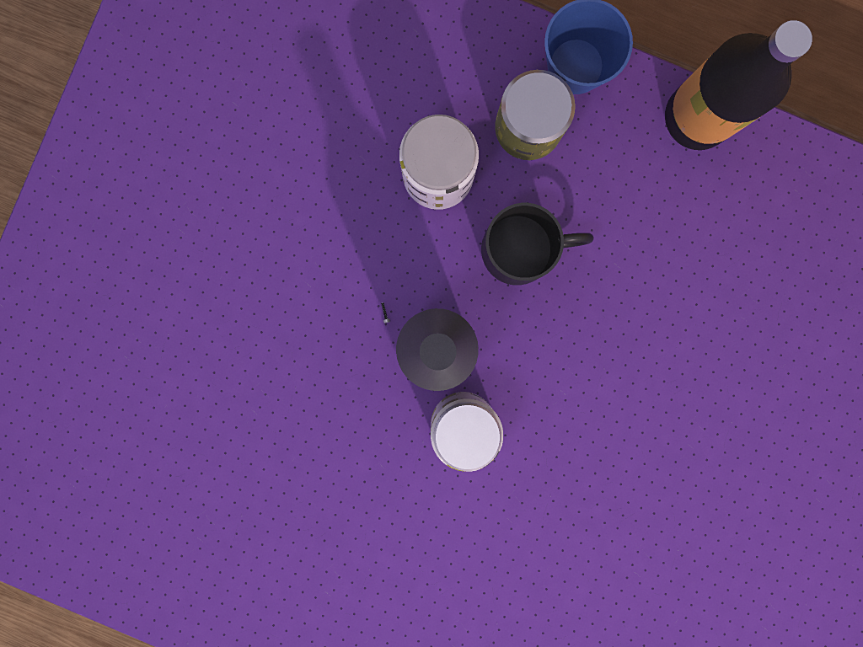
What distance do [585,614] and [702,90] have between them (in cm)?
56.8

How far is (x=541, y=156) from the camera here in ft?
3.721

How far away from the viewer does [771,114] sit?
115.3 cm

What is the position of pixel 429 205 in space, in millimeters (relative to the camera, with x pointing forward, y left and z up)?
(1125, 2, 126)

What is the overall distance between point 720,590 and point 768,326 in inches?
11.60

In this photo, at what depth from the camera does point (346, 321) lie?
1.151 metres

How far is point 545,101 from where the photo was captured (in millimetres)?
1043

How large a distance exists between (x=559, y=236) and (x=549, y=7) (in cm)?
98.5

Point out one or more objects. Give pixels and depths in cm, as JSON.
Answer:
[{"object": "mug", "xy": [526, 243], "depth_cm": 114.8}]

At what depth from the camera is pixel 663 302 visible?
115.1 cm

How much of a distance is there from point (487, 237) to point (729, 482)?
15.26 inches

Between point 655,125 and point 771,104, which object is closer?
point 771,104

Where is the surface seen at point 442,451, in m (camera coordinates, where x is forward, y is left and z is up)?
(0.999, -0.011, -0.122)

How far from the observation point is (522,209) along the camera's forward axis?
1.085m

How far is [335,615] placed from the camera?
3.765 ft

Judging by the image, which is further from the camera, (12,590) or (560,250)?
(12,590)

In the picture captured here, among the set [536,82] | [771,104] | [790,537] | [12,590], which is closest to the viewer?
[771,104]

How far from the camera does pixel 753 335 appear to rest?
115.0cm
